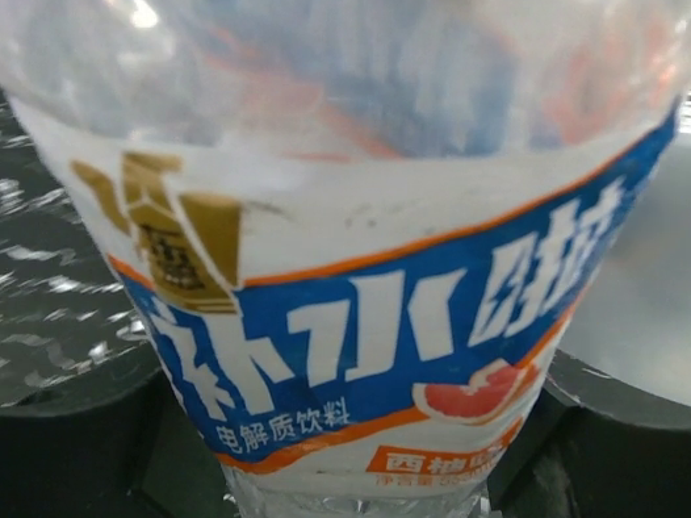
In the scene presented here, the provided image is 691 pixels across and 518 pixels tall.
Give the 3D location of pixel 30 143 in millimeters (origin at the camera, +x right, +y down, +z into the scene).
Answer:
(-432, -158, 711)

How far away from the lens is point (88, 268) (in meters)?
0.59

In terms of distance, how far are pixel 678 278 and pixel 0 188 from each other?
86.3 cm

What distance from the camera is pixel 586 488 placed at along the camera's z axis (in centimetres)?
7.3

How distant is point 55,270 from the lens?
0.59 meters

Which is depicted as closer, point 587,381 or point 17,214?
point 587,381

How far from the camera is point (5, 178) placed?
67.1 cm

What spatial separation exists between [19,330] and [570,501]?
23.59 inches

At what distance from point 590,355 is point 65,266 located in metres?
0.60

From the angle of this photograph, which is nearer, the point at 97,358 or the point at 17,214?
the point at 97,358

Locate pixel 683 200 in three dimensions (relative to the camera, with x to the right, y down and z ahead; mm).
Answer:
(484, -83, 704)

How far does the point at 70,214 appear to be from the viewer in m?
0.64

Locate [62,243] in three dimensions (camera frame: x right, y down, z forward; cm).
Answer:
(-33.3, -1.8, 61.3)

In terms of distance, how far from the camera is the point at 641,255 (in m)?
0.64

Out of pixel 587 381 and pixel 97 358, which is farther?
pixel 97 358

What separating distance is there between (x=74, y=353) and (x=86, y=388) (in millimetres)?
516

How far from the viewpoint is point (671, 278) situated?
2.036 feet

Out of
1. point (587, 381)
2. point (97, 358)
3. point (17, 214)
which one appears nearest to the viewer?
point (587, 381)

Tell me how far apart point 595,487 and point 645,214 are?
727 mm

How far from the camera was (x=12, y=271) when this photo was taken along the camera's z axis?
58.8cm

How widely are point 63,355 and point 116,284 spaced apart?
91mm

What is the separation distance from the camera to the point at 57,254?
0.60 meters

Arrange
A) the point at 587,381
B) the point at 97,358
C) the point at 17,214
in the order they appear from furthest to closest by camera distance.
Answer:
1. the point at 17,214
2. the point at 97,358
3. the point at 587,381
